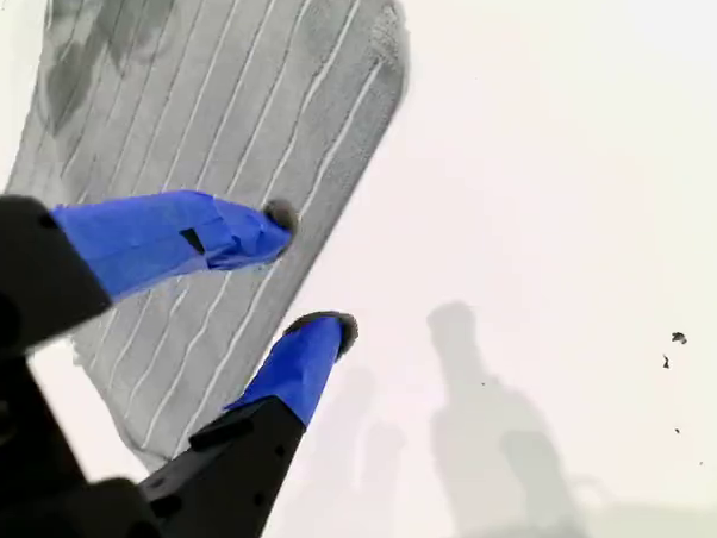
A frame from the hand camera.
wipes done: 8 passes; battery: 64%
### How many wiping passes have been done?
8 passes

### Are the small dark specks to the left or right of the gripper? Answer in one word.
Right

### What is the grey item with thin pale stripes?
a cloth or towel

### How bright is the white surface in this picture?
It is very bright and looks washed out in places.

### what is distance of the spot at (292, 24) to the camera
I need it in centimeters. A rough figure will do. Number only.
21

